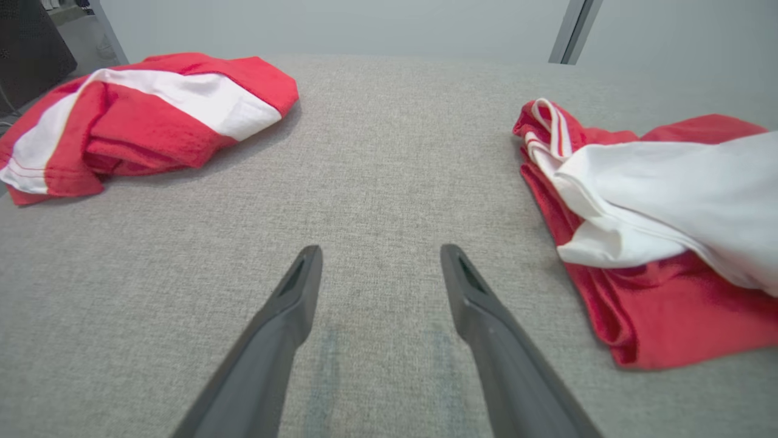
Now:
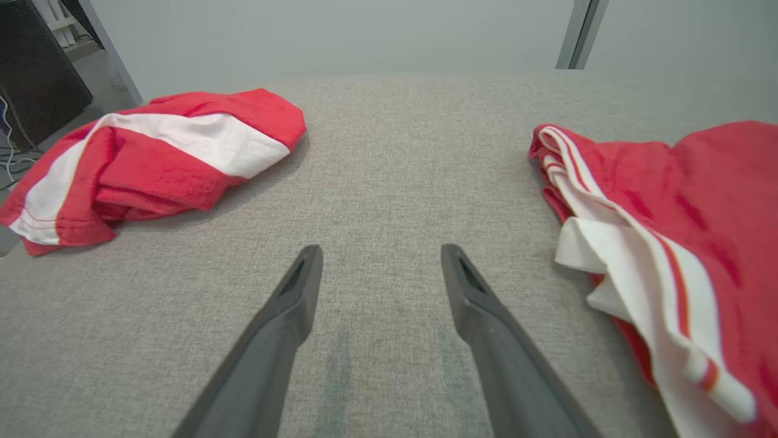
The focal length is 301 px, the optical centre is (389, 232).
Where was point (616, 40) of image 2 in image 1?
[607, 40]
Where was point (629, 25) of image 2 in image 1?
[620, 26]
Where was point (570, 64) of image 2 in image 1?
[562, 60]
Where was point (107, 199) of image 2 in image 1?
[98, 150]
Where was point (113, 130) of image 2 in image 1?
[105, 85]
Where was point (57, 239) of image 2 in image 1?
[45, 189]
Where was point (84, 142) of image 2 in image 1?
[75, 95]
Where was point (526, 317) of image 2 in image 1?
[495, 276]
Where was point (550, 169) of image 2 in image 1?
[531, 144]
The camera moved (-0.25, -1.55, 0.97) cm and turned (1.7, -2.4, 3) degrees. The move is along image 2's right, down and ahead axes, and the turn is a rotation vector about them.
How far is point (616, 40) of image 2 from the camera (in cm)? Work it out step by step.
Match in image 1: (607, 40)
Lens distortion: too large to triangulate
Depth by eye ≈ 59.0 cm
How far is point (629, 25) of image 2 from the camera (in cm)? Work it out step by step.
Match in image 1: (620, 26)
Lens distortion: too large to triangulate
Depth by eye ≈ 56.8 cm
